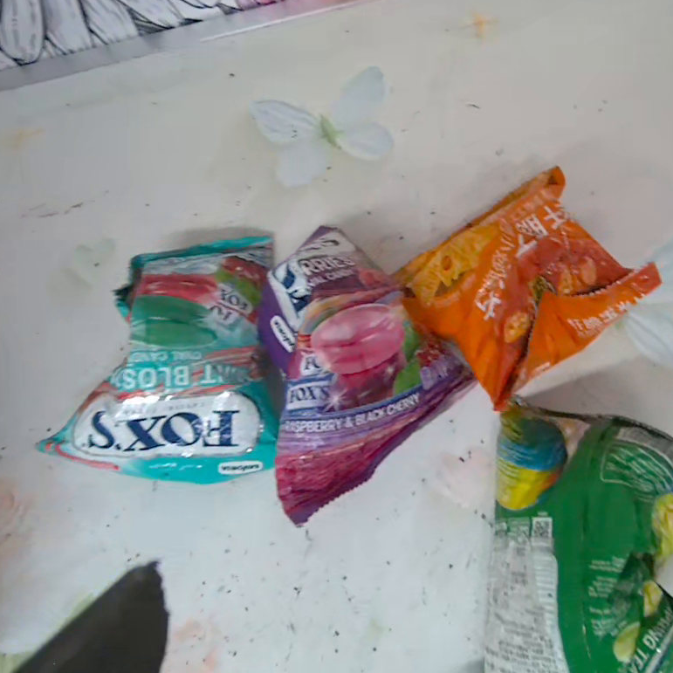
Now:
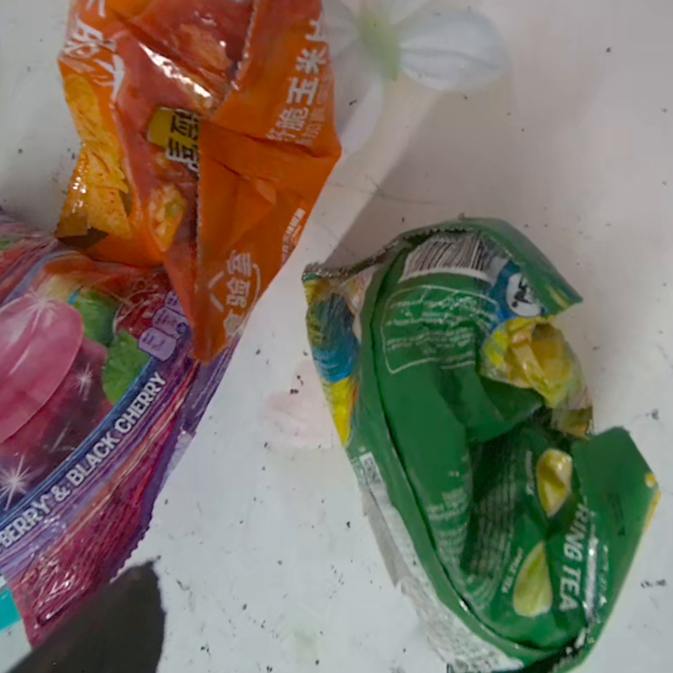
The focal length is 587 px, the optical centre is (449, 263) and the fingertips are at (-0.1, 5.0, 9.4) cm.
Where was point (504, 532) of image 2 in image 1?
[625, 602]
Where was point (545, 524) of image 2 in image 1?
[642, 616]
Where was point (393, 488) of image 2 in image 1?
[561, 543]
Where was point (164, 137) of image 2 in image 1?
[531, 288]
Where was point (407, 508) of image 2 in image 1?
[568, 558]
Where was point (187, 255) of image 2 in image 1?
[516, 352]
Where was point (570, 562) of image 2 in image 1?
[645, 647]
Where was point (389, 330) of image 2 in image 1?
[610, 458]
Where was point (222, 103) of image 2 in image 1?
[573, 296]
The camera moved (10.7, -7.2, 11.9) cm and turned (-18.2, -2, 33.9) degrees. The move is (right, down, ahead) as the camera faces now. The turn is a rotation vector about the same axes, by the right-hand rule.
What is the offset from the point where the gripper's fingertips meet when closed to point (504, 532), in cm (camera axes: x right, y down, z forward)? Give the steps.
Match in image 1: (625, 602)
Lens distortion: small
With the camera's turn undone = (625, 602) rotated by (18.2, 2, -33.9) degrees = (727, 255)
Shift in y = 255 - 532 = -277 px
Pixels from centre = 255 - 263 = -8 px
Depth = (focal length * move down - pixels from centre * move ahead) / shift = (587 * (-7.2) - (-8) * 11.9) / (-277) = (-4226.4 - (-95.2)) / (-277) = -4131.2 / (-277) = 14.9 cm
Right of the camera ≈ 1.4 cm
Down from the camera ≈ 6.3 cm
From the fingertips = (right, down, depth) - fingertips = (1.4, 6.3, 14.9) - (-0.1, 5.0, 9.4) = (1.5, 1.3, 5.5) cm
Would the fingertips close on that exact spot? no
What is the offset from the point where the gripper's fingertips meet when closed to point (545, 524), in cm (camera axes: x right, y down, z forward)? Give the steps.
Match in image 1: (642, 616)
Lens distortion: small
With the camera's turn undone = (642, 616) rotated by (18.2, 2, -33.9) degrees = (746, 257)
Shift in y = 257 - 524 = -267 px
Pixels from centre = 257 - 263 = -6 px
Depth = (focal length * move down - pixels from centre * move ahead) / shift = (587 * (-7.2) - (-6) * 11.9) / (-267) = (-4226.4 - (-71.4)) / (-267) = -4155 / (-267) = 15.6 cm
Right of the camera ≈ 2.6 cm
Down from the camera ≈ 6.4 cm
From the fingertips = (right, down, depth) - fingertips = (2.6, 6.4, 15.6) - (-0.1, 5.0, 9.4) = (2.7, 1.4, 6.2) cm
Would the fingertips close on that exact spot? no
